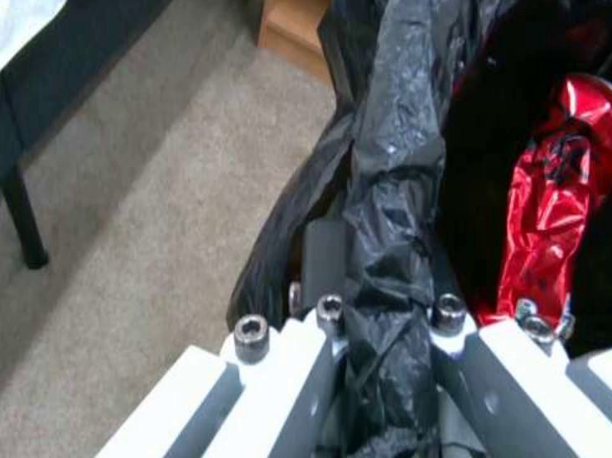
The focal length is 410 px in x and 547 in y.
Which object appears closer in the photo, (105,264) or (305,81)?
(105,264)

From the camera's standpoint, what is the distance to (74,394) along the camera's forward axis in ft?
1.827

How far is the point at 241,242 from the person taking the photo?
0.739 m

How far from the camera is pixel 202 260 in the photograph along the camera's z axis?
2.298 feet

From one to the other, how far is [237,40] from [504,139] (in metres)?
0.886

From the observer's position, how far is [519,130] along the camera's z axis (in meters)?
0.211

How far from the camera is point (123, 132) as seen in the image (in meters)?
0.773

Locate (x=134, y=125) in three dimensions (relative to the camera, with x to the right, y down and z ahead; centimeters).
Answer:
(-32.9, -15.1, 78.9)

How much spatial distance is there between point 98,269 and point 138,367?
0.454ft

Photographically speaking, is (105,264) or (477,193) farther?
(105,264)

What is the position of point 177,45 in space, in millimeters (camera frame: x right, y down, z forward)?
(-292, -316, 927)

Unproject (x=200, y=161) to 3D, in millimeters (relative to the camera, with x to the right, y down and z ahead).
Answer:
(-204, -100, 796)

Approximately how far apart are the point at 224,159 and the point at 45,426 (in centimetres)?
44.2

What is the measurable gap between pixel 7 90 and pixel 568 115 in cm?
49.2

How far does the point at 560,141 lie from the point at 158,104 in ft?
2.558

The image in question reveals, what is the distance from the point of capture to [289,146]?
2.907ft

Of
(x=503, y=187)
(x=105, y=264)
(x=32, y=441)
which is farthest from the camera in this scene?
(x=105, y=264)

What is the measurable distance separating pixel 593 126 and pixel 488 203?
0.188ft

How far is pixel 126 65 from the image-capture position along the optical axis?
0.854 m

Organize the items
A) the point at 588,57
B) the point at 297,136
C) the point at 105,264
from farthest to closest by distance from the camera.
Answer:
the point at 297,136
the point at 105,264
the point at 588,57

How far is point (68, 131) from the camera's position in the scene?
2.424ft

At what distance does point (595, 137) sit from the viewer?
0.189m

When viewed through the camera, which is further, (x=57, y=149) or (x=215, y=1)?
(x=215, y=1)
